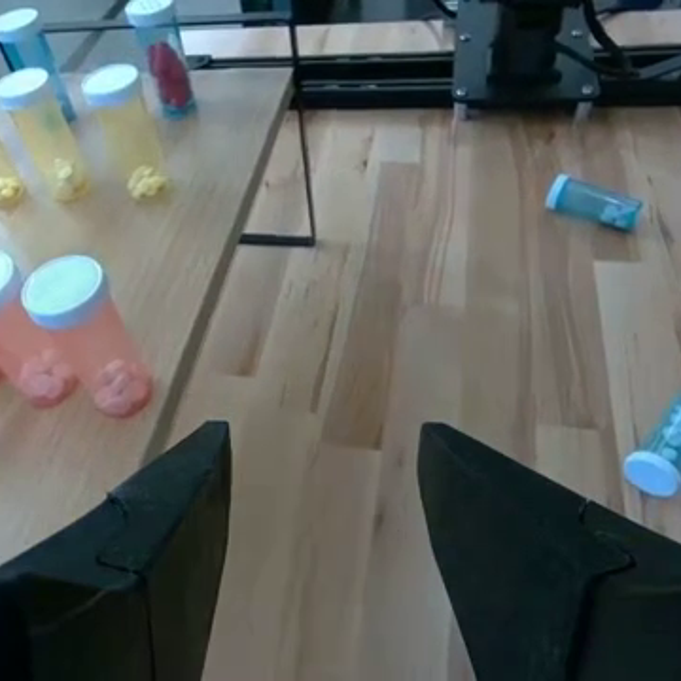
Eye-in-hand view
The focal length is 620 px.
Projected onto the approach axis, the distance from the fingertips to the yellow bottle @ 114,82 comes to 21.5 centimeters.
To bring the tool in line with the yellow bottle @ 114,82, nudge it left.
